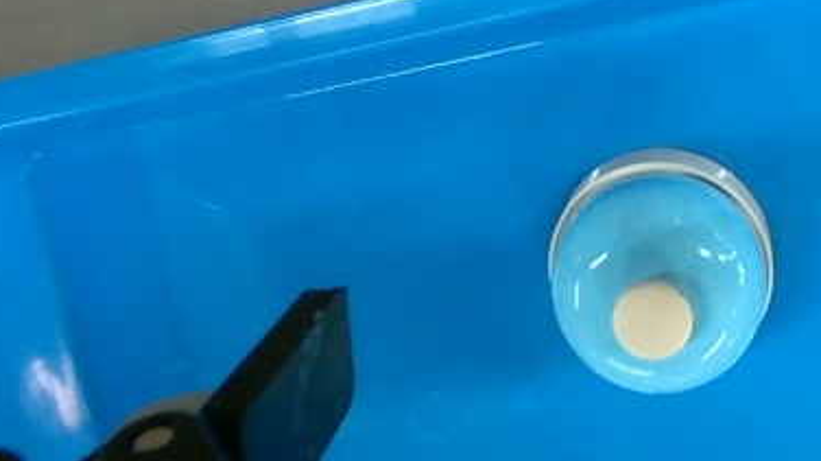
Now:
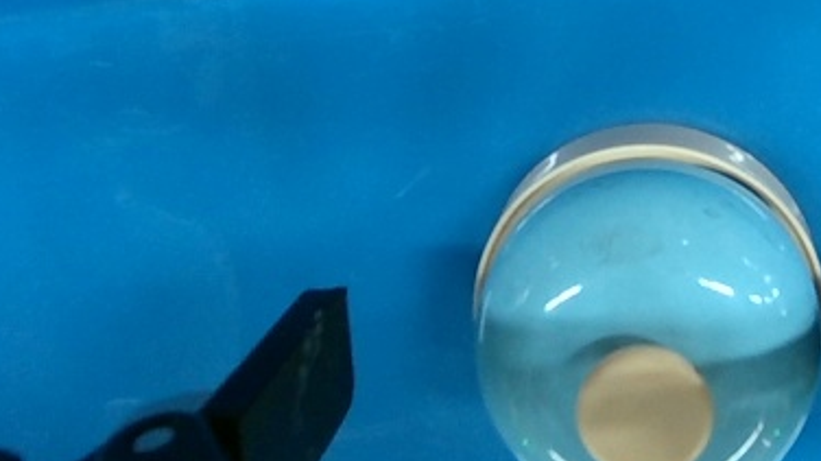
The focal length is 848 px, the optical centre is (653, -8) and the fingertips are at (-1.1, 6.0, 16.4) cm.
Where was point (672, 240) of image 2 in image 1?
[664, 220]
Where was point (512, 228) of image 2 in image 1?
[570, 219]
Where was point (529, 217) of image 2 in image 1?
[580, 211]
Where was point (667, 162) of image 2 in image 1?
[662, 173]
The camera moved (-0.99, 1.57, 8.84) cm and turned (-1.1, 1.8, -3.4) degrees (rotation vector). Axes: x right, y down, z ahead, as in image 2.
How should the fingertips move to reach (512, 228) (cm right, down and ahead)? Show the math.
In image 1: (570, 219)
Lens distortion: small
Without the rotation = (570, 219) rotated by (1.1, -1.8, 3.4) degrees = (531, 196)
Parallax in y = 196 − 228 = -32 px
Pixels from centre = 196 − (-8) = 204 px
Depth = (focal length × move down − pixels from centre × move ahead) / parallax = (848 × 1.57 − 204 × 8.84) / (-32) = (1331.36 − 1803.36) / (-32) = -472 / (-32) = 14.8 cm
Right of the camera = (x − centre x) × depth / focal length = (512 − 653) × 14.8 / 848 = -2.5 cm
Down from the camera = (y − centre y) × depth / focal length = (228 − (-8)) × 14.8 / 848 = 4.1 cm
Offset = (right, down, depth) − fingertips = (-2.5, 4.1, 14.8) − (-1.1, 6.0, 16.4) = (-1.4, -1.9, -1.6) cm
Is that point where the fingertips would close? no
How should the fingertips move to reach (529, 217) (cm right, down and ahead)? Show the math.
In image 1: (580, 211)
Lens distortion: small
Without the rotation = (580, 211) rotated by (1.1, -1.8, 3.4) degrees = (541, 189)
Parallax in y = 189 − 217 = -28 px
Pixels from centre = 189 − (-8) = 197 px
Depth = (focal length × move down − pixels from centre × move ahead) / parallax = (848 × 1.57 − 197 × 8.84) / (-28) = (1331.36 − 1741.48) / (-28) = -410.12 / (-28) = 14.6 cm
Right of the camera = (x − centre x) × depth / focal length = (529 − 653) × 14.6 / 848 = -2.1 cm
Down from the camera = (y − centre y) × depth / focal length = (217 − (-8)) × 14.6 / 848 = 3.9 cm
Offset = (right, down, depth) − fingertips = (-2.1, 3.9, 14.6) − (-1.1, 6.0, 16.4) = (-1.0, -2.1, -1.8) cm
Is that point where the fingertips would close? no
